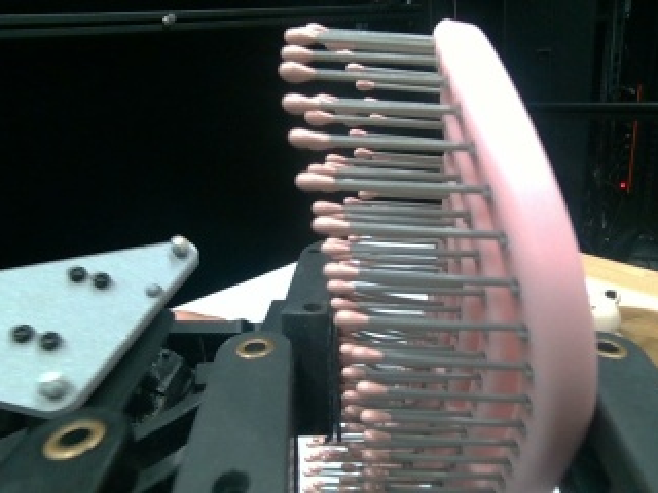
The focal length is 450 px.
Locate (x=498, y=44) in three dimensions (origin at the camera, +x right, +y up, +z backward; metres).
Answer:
(0.496, 0.592, -1.265)

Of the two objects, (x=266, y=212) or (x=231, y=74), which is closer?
(x=231, y=74)

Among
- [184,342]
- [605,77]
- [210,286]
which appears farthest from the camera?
[605,77]

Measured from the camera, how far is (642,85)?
163.8 cm

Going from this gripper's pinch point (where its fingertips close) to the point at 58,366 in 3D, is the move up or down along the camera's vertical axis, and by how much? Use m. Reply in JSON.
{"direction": "down", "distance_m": 0.024}

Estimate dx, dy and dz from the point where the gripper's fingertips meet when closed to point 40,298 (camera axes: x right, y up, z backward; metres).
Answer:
(-0.098, -0.008, -0.019)

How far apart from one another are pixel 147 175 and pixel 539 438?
1.157 meters

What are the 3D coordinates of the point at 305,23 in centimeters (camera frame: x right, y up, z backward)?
(-5.8, 57.3, -115.2)

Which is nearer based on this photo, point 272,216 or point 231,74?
point 231,74

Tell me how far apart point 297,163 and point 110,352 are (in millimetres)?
1226

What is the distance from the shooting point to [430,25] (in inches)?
51.59

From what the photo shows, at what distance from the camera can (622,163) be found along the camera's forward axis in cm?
173.0

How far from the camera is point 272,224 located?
1.322 metres

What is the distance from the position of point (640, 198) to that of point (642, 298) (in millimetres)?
1675

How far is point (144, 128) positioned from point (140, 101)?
0.195ft

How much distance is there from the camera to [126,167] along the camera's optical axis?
1.073 metres

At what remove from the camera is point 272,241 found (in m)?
1.336

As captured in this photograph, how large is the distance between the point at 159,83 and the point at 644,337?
1.083 metres

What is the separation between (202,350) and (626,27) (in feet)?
6.620

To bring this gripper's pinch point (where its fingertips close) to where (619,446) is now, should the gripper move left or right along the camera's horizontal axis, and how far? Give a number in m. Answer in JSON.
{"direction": "right", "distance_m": 0.018}

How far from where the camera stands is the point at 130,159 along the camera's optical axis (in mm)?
1073

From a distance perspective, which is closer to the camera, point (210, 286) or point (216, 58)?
point (216, 58)

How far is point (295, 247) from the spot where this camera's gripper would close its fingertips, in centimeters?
128.1

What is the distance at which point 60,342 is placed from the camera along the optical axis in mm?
121

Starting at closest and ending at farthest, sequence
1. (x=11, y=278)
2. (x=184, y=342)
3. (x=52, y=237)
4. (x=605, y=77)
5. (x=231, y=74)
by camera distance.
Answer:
(x=11, y=278) < (x=184, y=342) < (x=52, y=237) < (x=231, y=74) < (x=605, y=77)

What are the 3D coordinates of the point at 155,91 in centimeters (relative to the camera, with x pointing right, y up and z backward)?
(-39.7, 35.8, -106.1)

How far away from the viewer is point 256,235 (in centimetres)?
130.2
